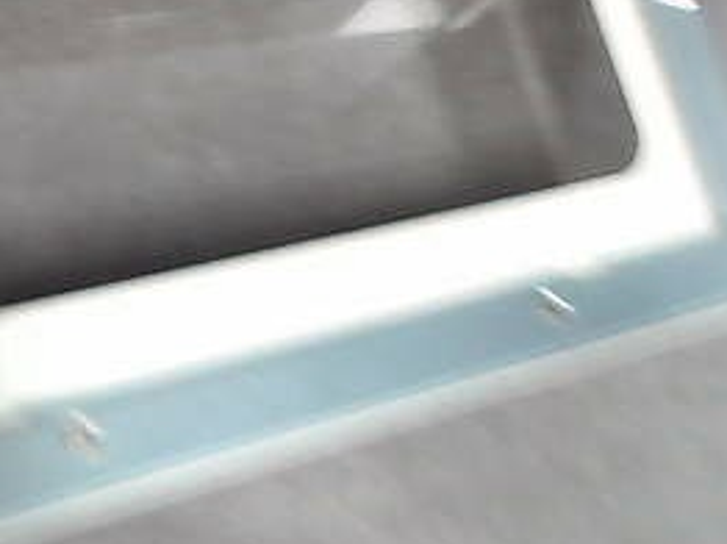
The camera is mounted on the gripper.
1. Give the depth of pixel (65, 120) relative to the camera. (in centimetres) Roughly is fine. Tell me briefly.
30 cm from the camera.
2. How far back from the lens is pixel (170, 198) in centimetres? Roughly is fine. Tell me briefly.
Looks like 31 cm.
3. What distance is pixel (223, 498) from the camera at in centimetres? Roughly is fine. Tell me briefly.
That's 29 cm.
4. Any idea how far pixel (695, 45) is from pixel (536, 356) in centimetres? Roughly is fine. Tell me briefly.
13 cm
5. At what distance from the camera does pixel (536, 356) appear in centimetres? Roughly is fine. Tell me briefly.
About 30 cm.
6. Estimate the camera's range to pixel (278, 104). (in centimetres) Roughly is fine. Tell me briefly.
Depth: 33 cm.
7. What's the depth to pixel (695, 45) in centimetres? Roughly is fine. Tell me briefly.
The camera is 38 cm from pixel (695, 45).
8. does the camera sit more than 50 cm from pixel (584, 231)
no
